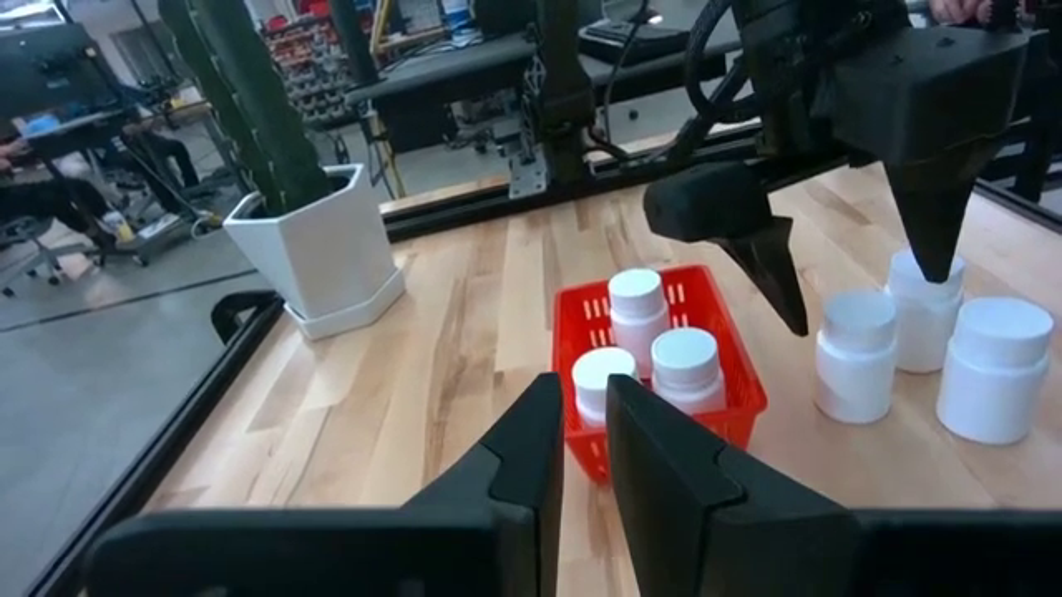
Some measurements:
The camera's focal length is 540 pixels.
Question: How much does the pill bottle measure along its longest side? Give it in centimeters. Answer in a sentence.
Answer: My estimate is 7.9 centimetres.

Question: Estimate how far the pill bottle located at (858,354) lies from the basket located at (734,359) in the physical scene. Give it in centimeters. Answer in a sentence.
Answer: The distance is about 6.4 centimetres.

